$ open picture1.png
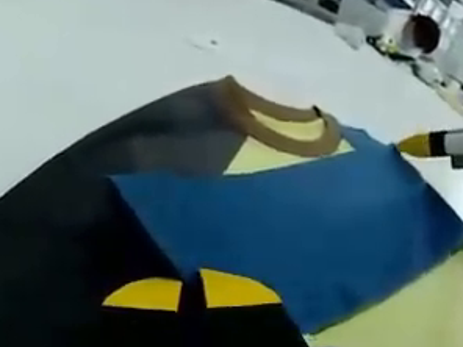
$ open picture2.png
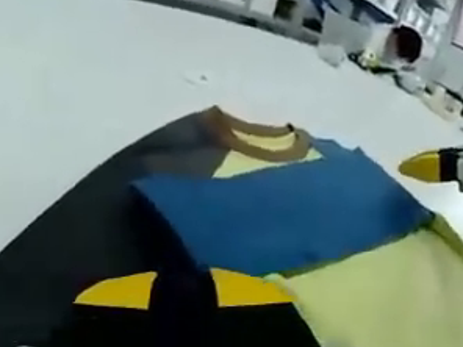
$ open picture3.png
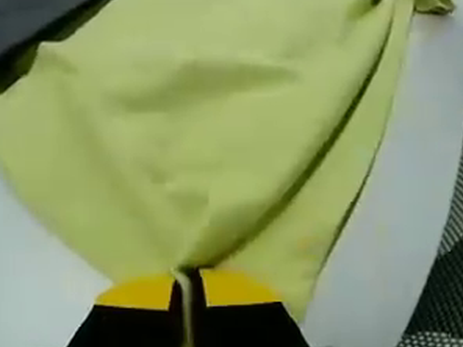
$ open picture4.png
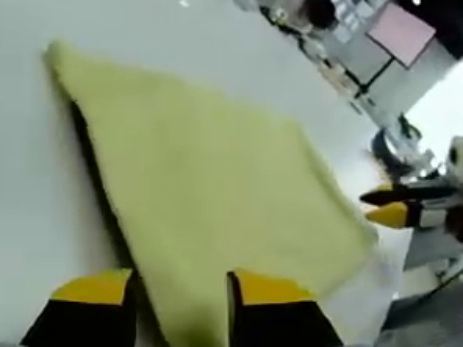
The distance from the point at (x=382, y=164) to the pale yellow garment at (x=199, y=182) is 89 cm.
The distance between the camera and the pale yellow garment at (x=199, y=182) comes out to 23 cm.
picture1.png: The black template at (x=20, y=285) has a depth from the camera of 9 cm.
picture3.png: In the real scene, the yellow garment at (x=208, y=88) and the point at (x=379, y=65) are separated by 11 cm, point to point.
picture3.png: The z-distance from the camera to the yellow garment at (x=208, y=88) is 17 cm.
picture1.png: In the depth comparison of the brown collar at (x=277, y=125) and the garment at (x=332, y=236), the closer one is the garment.
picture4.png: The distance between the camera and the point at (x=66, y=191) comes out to 15 cm.
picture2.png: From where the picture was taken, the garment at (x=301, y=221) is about 25 cm away.
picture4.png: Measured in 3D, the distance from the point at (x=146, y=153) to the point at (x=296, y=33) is 150 cm.
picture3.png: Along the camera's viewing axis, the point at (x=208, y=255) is 12 cm out.
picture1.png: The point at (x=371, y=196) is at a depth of 24 cm.
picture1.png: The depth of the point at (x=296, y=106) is 33 cm.
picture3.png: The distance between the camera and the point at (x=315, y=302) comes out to 13 cm.
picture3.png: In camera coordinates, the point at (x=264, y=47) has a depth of 19 cm.
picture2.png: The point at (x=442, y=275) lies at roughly 27 cm from the camera.
